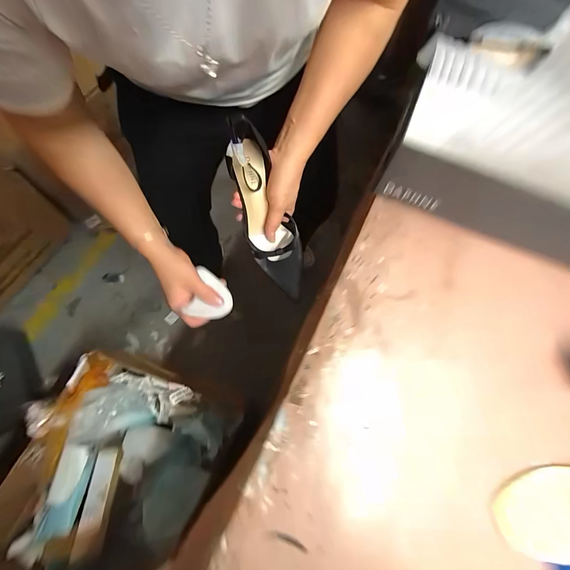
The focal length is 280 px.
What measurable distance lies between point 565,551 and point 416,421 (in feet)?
0.515

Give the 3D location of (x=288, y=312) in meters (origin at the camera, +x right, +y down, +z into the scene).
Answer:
(0.012, 0.095, 0.989)

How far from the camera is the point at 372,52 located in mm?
336

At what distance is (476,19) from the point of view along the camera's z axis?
0.465 m

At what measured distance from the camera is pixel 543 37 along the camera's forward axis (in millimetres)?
437

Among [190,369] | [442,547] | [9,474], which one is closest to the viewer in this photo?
[442,547]

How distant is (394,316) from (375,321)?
0.095 ft

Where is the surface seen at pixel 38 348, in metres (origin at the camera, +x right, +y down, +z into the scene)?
(-0.817, 0.211, 0.937)

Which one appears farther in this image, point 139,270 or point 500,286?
point 139,270

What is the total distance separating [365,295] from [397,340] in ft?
0.213

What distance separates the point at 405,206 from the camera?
395 mm

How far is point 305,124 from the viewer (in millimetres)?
367

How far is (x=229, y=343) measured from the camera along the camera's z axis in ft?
3.152

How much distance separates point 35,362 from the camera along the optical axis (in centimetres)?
90.5

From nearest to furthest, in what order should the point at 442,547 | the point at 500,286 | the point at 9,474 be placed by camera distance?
1. the point at 442,547
2. the point at 500,286
3. the point at 9,474

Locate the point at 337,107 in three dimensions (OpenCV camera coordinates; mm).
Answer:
(68, -229, 366)

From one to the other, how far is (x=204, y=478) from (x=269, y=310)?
0.537 meters

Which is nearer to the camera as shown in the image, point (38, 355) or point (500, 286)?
point (500, 286)

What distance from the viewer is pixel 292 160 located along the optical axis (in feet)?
1.268

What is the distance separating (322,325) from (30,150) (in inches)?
41.91

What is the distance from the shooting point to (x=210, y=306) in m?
0.428

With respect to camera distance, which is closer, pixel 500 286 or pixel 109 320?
pixel 500 286

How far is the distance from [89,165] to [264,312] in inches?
27.68
